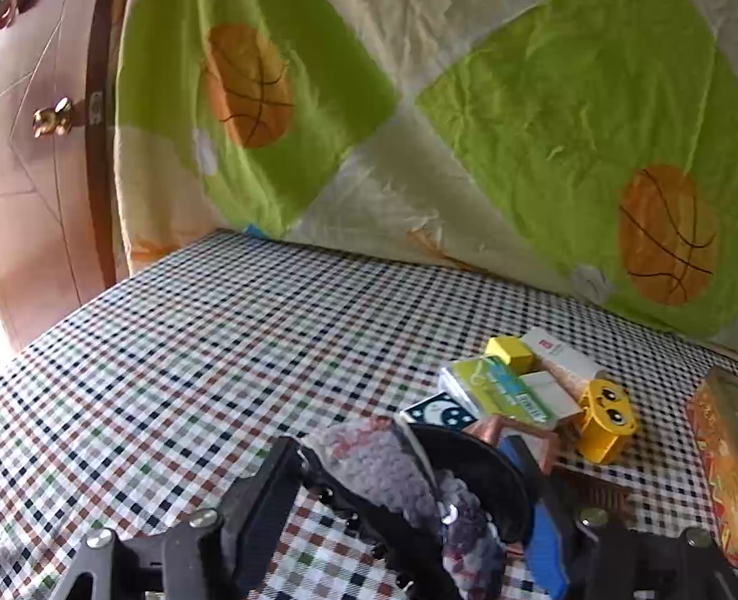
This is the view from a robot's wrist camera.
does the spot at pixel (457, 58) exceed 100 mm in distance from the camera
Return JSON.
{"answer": true}
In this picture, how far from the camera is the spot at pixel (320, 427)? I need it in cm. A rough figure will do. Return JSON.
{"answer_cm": 23}
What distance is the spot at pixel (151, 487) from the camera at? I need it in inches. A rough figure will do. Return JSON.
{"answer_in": 7}
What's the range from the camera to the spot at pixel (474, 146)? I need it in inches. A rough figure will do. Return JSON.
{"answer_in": 14}
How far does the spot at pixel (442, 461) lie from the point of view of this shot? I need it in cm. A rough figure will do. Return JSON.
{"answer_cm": 10}
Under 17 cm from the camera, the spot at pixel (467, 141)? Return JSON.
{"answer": false}
